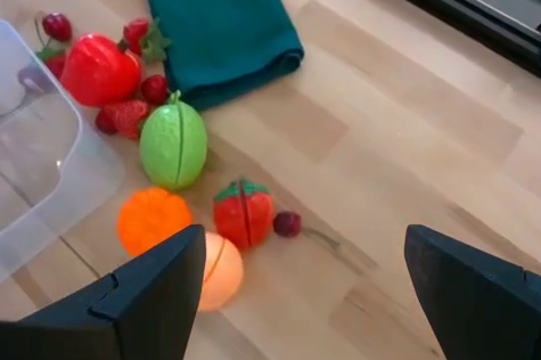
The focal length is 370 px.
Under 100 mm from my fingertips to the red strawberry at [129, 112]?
nope
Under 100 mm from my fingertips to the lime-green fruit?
nope
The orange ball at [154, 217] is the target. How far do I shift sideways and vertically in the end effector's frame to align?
left: 99 mm and down: 59 mm
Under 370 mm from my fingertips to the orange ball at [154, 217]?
yep
